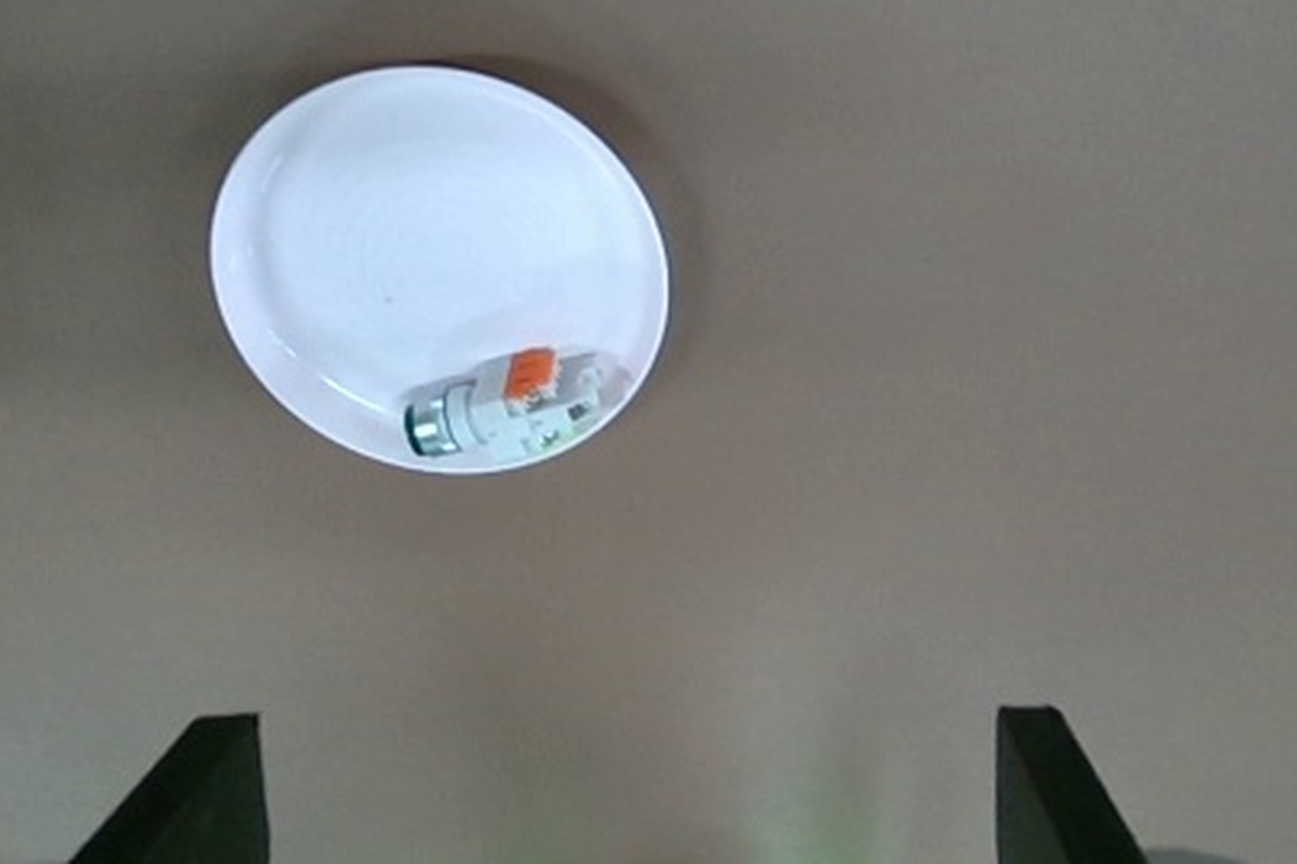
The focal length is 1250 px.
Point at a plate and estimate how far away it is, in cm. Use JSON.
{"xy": [425, 226], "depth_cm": 50.6}
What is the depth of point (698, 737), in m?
0.643
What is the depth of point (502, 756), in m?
0.651
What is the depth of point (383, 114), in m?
0.482
